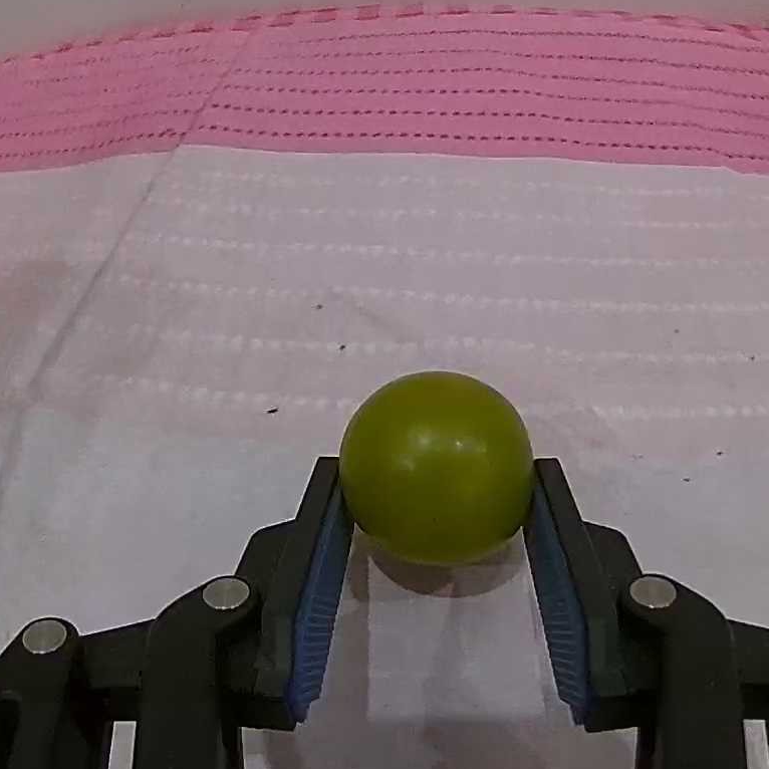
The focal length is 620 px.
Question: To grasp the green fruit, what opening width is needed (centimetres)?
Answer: roughly 3.4 cm

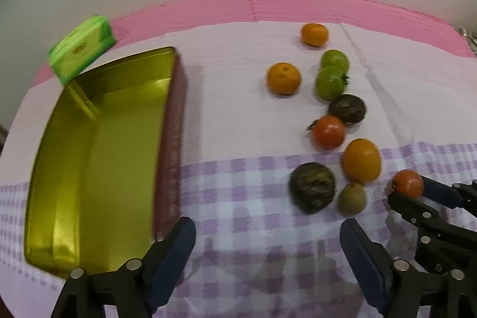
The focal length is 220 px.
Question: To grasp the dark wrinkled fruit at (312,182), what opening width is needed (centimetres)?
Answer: roughly 3.7 cm

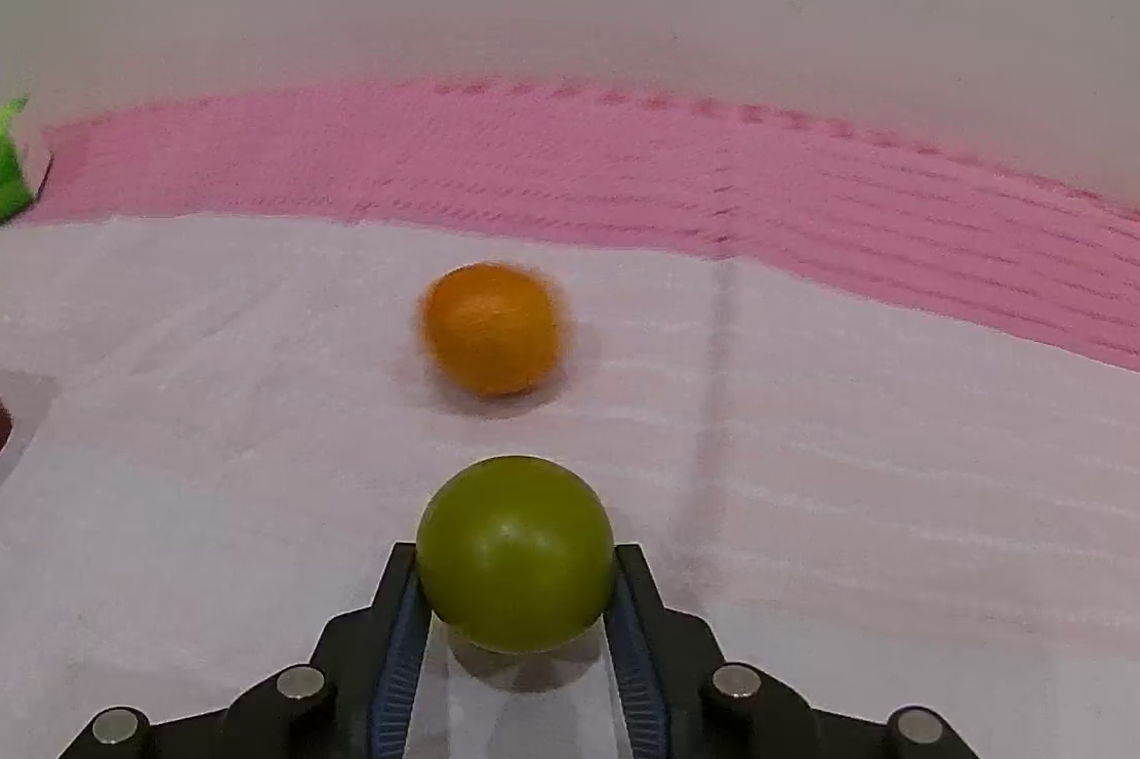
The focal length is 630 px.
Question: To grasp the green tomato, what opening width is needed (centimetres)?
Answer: roughly 3.3 cm

